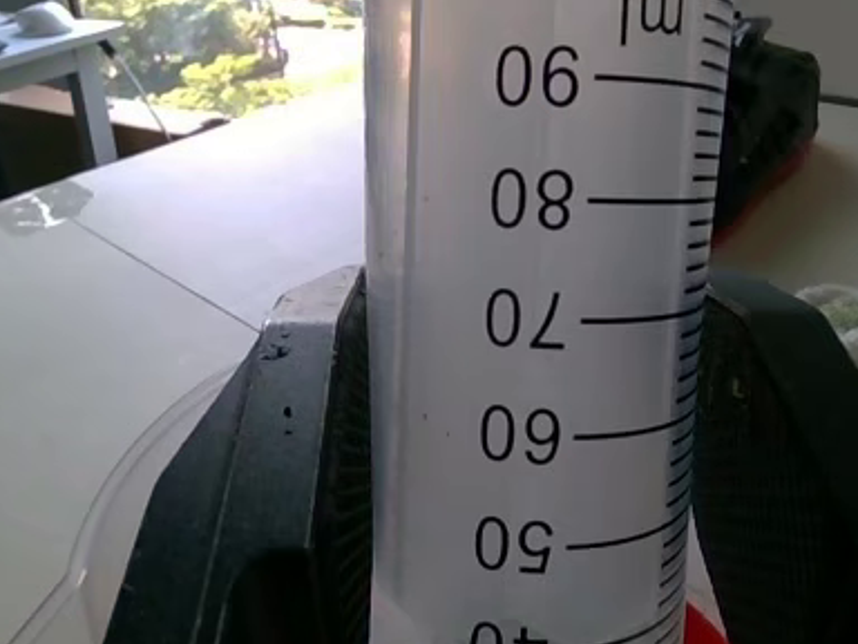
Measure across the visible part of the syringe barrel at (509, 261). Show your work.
Real span ≈ 3.0 cm
Opposite edges: (367, 261), (707, 261)
Span in the image = 707 − 367 = 340 px
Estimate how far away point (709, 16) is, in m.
0.07
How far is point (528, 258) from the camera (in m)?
0.07
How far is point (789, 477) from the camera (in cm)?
6.6
